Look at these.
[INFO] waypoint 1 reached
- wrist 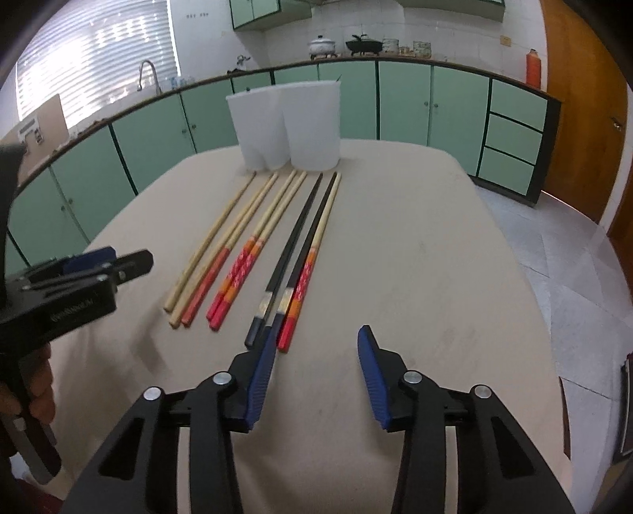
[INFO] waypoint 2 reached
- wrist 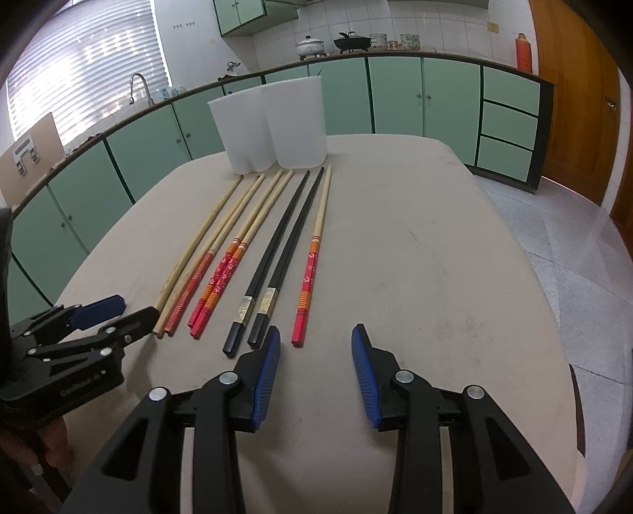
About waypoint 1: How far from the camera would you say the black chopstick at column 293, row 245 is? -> 20.2 centimetres
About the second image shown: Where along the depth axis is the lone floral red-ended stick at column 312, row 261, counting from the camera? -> 17.0 centimetres
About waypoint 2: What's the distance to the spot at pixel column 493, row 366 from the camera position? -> 9.7 centimetres
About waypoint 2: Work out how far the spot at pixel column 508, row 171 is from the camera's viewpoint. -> 109.0 centimetres
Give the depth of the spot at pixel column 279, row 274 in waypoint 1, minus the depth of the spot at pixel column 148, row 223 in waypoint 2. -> -10.9 centimetres
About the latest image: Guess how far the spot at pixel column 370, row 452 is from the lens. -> 8.3 centimetres
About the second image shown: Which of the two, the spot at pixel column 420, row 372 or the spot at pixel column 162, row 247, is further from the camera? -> the spot at pixel column 162, row 247
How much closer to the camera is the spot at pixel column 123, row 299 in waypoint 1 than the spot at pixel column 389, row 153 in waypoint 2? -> 13.3 centimetres
